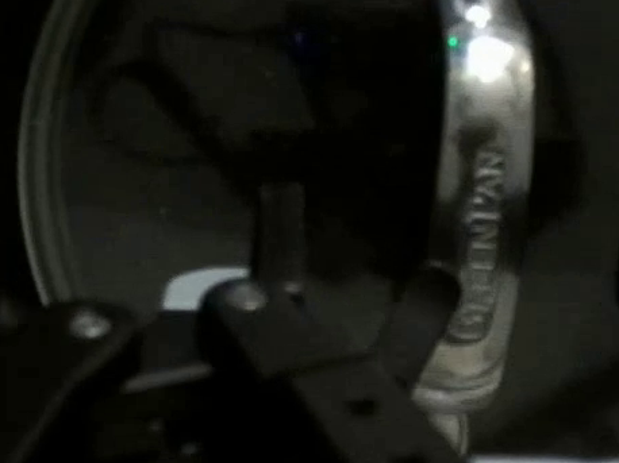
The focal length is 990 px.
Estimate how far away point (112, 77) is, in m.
0.205
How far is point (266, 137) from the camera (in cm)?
20.6
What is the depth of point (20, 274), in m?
0.226
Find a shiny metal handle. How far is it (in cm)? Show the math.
Location: (477, 192)
Edges: (441, 140), (533, 143)
Size in the image = sqrt((533 - 441)^2 + (143 - 140)^2) = 92 px
Real size ≈ 1.6 cm
Depth = focal length * real size / size in the image = 990 * 1.6 / 92 = 17.2 cm
